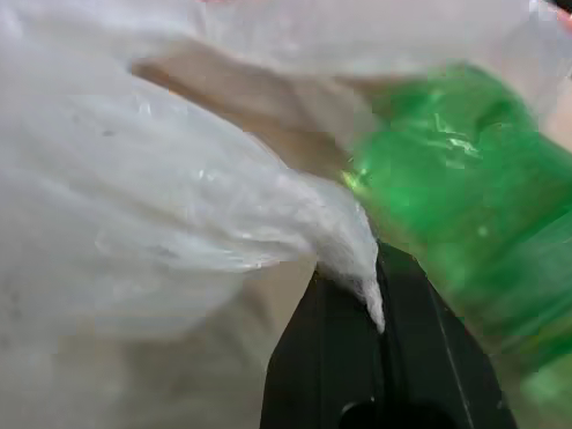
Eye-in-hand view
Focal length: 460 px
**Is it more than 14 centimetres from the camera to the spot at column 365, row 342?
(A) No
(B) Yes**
A

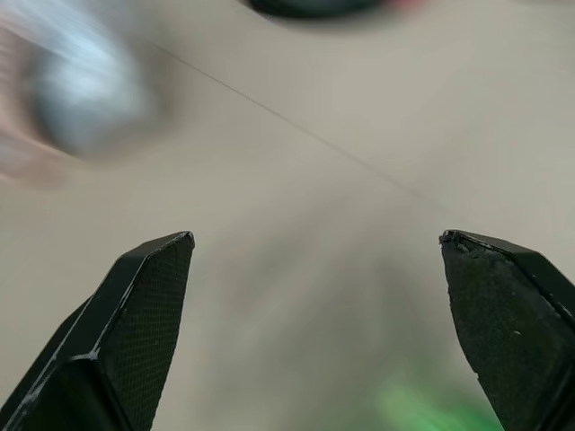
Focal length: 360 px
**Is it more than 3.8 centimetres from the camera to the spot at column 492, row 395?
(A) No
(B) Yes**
B

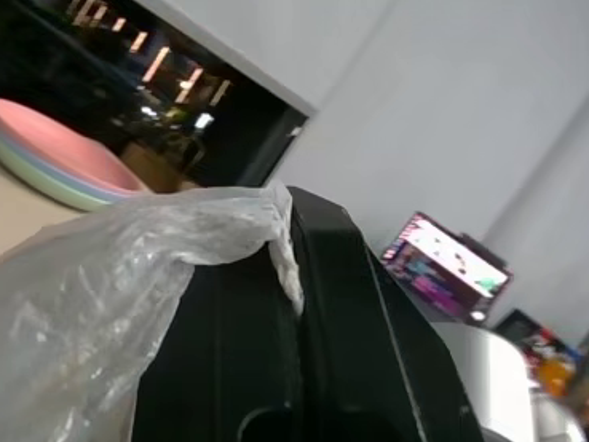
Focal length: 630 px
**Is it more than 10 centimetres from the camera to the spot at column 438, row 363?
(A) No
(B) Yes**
A

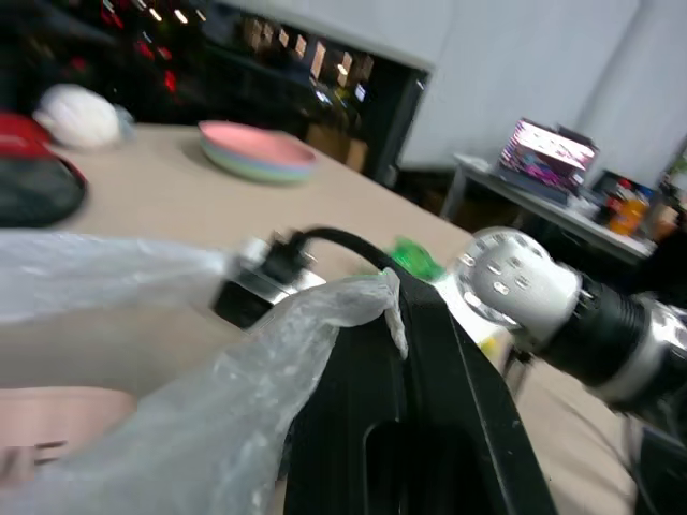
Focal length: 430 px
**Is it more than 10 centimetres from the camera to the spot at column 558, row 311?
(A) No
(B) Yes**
B

